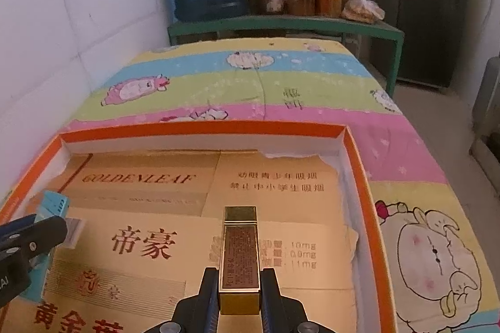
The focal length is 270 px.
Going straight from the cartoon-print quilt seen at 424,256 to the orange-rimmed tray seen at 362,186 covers 72 millimeters.
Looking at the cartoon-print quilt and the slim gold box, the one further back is the cartoon-print quilt.
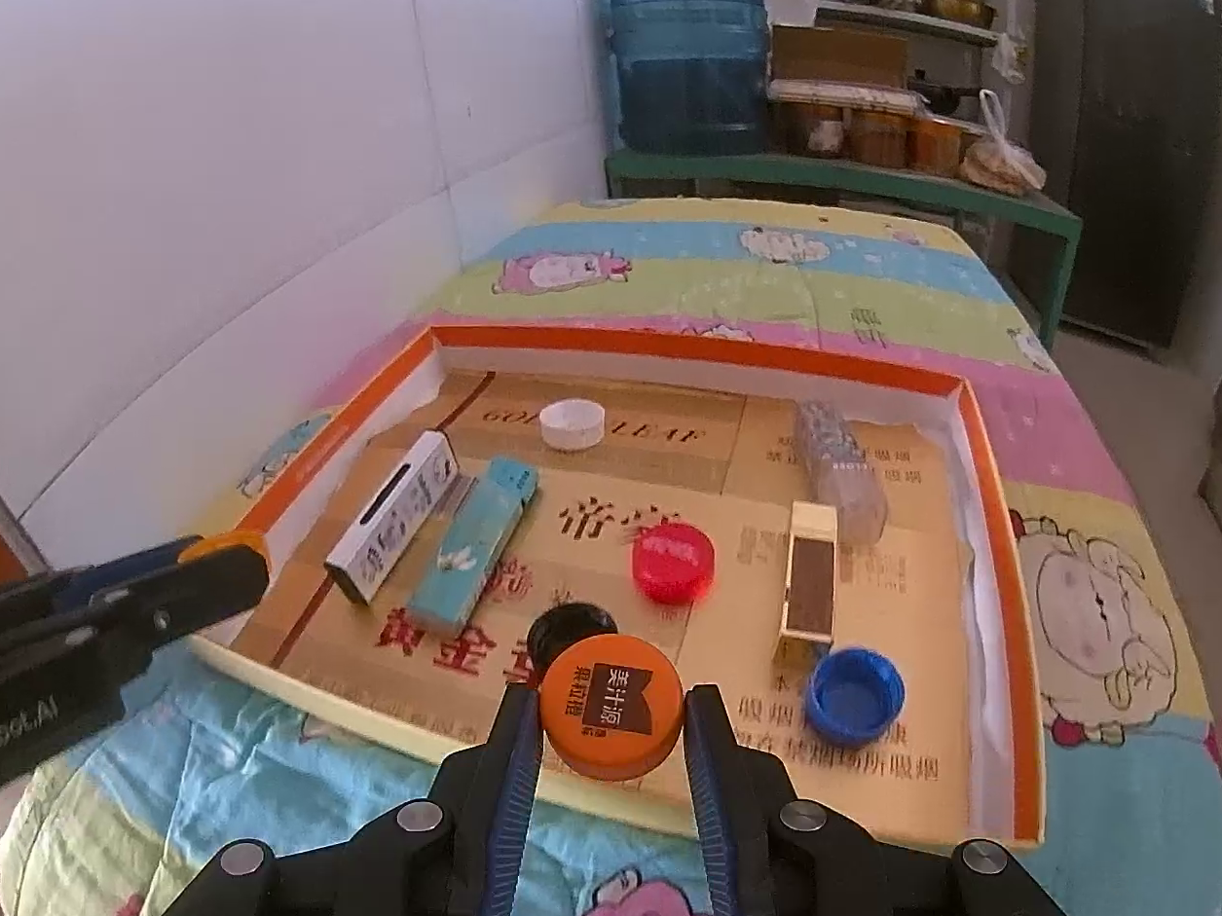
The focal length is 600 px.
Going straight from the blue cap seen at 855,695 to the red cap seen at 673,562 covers 78 millimeters.
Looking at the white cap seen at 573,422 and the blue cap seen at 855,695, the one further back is the white cap.
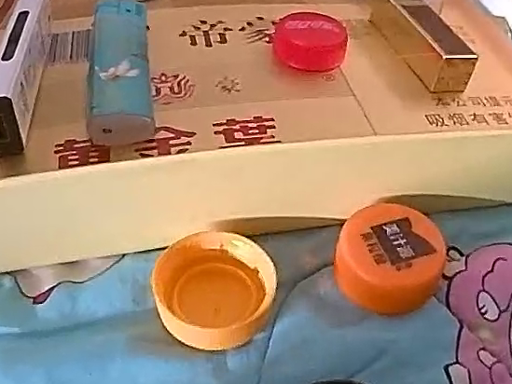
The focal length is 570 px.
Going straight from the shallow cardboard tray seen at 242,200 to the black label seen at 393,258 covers 43 millimeters.
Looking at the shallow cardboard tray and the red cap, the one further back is the red cap.
